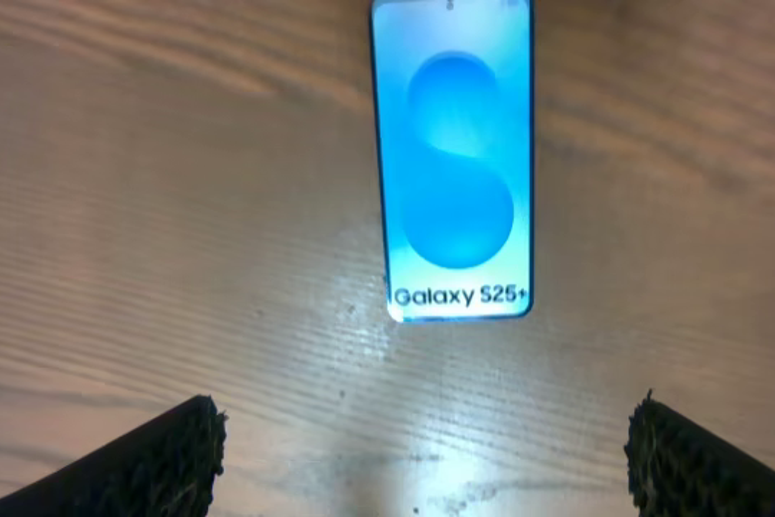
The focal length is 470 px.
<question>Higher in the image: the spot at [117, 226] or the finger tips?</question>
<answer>the spot at [117, 226]</answer>
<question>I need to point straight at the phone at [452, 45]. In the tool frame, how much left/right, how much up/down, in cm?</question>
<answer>1.1 to the right; 6.6 up</answer>
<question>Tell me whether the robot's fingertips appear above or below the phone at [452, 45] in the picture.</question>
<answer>below</answer>
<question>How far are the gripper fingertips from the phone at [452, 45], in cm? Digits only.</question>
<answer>17.8</answer>
